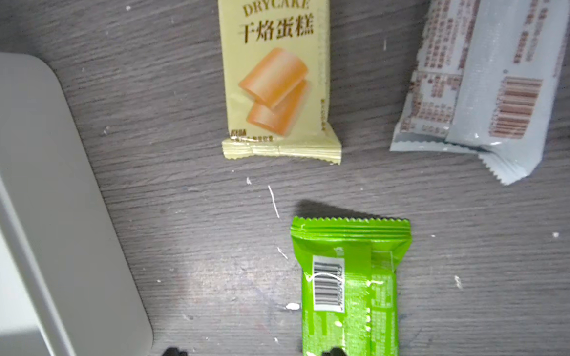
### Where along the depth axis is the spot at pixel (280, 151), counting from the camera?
153 millimeters.

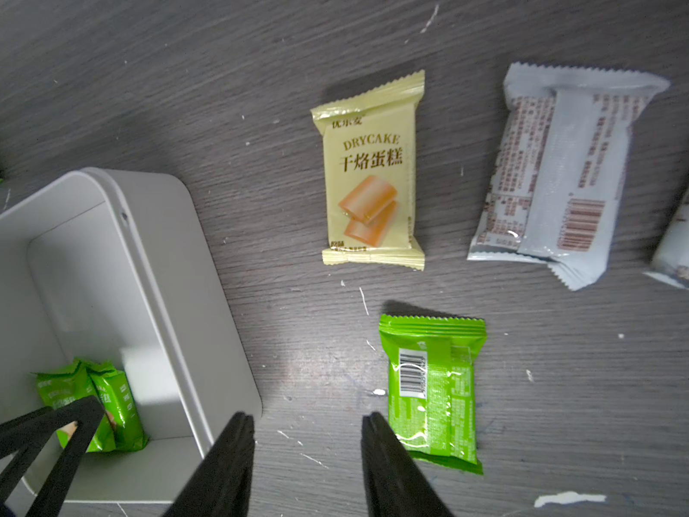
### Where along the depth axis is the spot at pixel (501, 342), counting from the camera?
167 millimeters.

